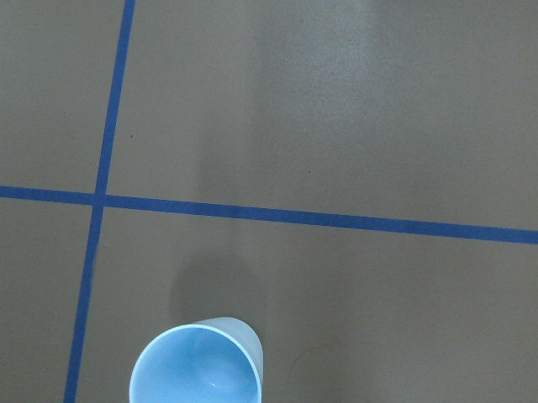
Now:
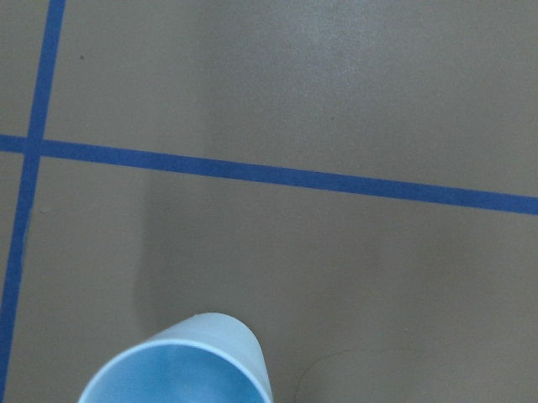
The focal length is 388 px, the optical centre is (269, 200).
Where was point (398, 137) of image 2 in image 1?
[358, 184]
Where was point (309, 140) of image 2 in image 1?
[293, 188]
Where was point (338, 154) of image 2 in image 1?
[314, 198]
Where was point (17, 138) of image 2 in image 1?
[87, 195]
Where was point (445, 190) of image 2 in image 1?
[395, 221]
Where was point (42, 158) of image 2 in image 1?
[105, 208]
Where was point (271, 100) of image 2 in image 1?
[264, 161]
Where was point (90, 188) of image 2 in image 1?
[138, 228]
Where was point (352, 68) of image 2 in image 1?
[322, 135]
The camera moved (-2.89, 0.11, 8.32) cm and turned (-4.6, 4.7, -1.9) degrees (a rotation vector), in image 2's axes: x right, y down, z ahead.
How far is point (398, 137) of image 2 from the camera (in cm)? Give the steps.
In image 1: (358, 184)
Lens distortion: small
Corrected for the turn = (358, 184) rotated by (4.6, -4.7, 1.9) degrees = (326, 156)
Disparity in x = 326 - 398 = -72 px
Pixels from centre = 326 - 269 = 57 px
Depth = (focal length * move right - pixels from centre * move ahead) / disparity = (388 * (-2.89) - 57 * 8.32) / (-72) = (-1121.32 - 474.24) / (-72) = -1595.56 / (-72) = 22.2 cm
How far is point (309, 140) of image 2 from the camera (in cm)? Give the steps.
In image 1: (293, 188)
Lens distortion: small
Corrected for the turn = (293, 188) rotated by (4.6, -4.7, 1.9) degrees = (262, 157)
Disparity in x = 262 - 309 = -47 px
Pixels from centre = 262 - 269 = -7 px
Depth = (focal length * move right - pixels from centre * move ahead) / disparity = (388 * (-2.89) - (-7) * 8.32) / (-47) = (-1121.32 - (-58.24)) / (-47) = -1063.08 / (-47) = 22.6 cm
